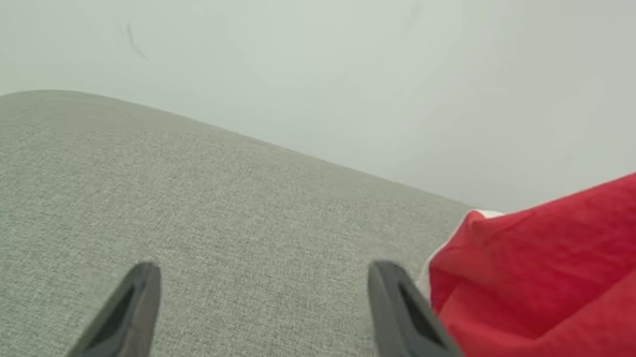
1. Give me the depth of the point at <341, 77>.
~610 mm
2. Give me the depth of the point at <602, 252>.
~175 mm
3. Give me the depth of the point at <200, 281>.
~256 mm
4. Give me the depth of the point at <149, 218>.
~292 mm
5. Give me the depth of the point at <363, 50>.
~599 mm
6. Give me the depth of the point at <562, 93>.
~603 mm
